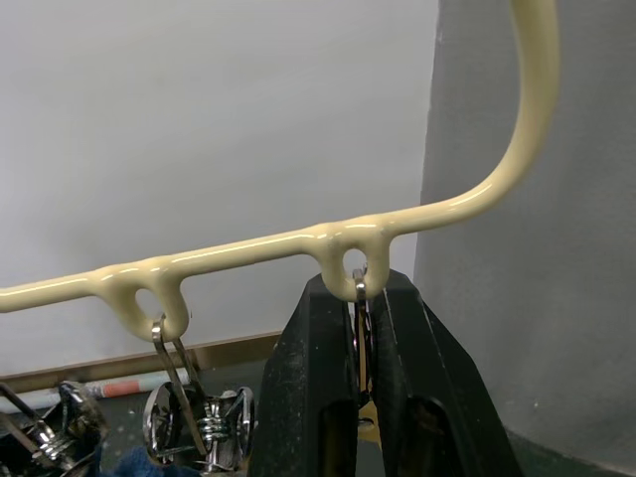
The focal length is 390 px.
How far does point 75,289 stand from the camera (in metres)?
0.079

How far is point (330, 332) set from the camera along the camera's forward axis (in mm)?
70

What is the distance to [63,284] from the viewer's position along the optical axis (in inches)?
3.14

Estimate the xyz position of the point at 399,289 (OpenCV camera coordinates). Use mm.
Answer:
(16, 11, 79)

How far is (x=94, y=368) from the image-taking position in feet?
3.074

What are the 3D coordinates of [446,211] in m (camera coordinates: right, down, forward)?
(0.024, -0.005, 0.075)

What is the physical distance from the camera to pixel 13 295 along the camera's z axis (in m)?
0.081

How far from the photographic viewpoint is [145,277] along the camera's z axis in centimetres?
7.8

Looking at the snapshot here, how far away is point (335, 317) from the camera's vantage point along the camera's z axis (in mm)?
73

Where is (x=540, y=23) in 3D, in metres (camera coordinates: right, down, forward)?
(0.039, -0.038, 0.068)

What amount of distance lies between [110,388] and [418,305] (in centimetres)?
103.2

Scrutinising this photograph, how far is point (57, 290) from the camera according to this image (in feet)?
0.262

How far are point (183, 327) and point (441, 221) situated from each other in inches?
2.41

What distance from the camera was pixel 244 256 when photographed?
0.077m
